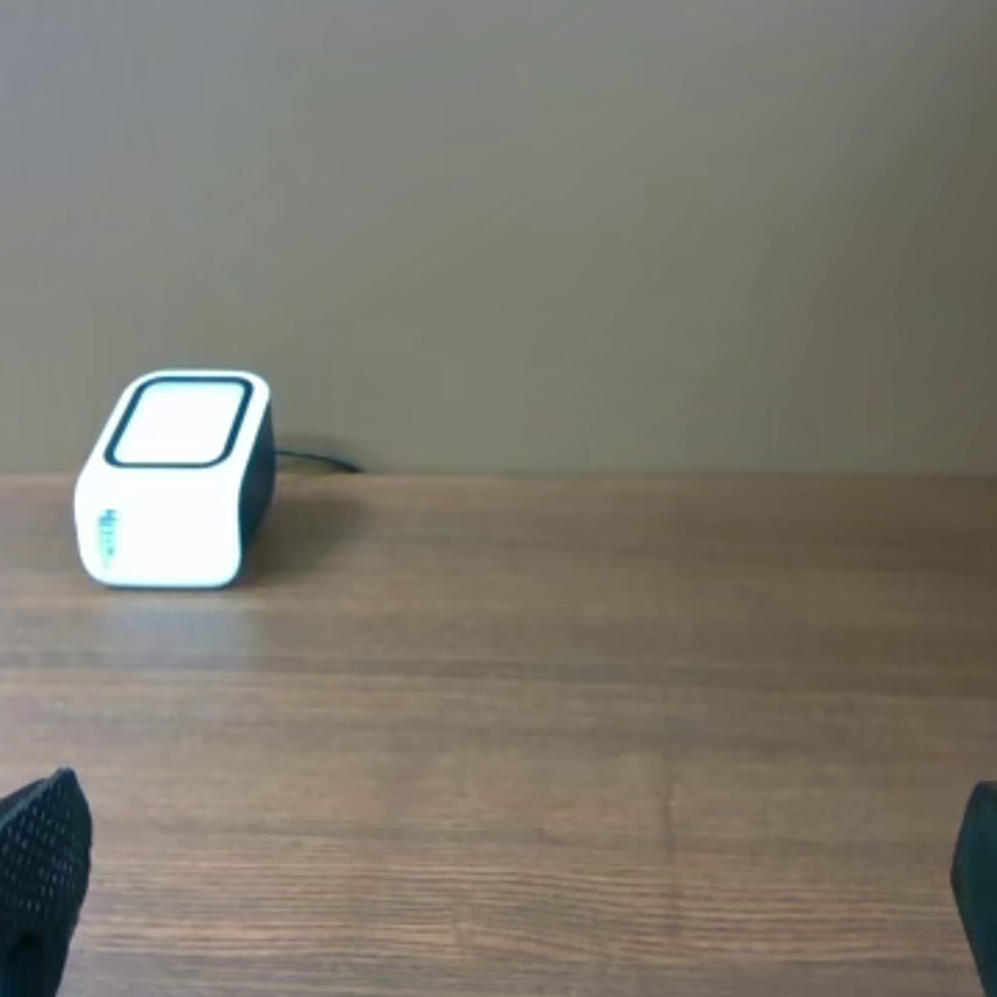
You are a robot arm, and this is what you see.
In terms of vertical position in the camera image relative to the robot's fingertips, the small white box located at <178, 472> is further up.
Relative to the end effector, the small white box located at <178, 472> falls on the left.
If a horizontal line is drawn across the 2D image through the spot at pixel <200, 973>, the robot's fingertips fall above it.
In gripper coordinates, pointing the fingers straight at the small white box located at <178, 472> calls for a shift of 19.0 centimeters to the left and 11.9 centimeters down.
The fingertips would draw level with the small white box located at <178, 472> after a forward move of 37.4 centimeters.
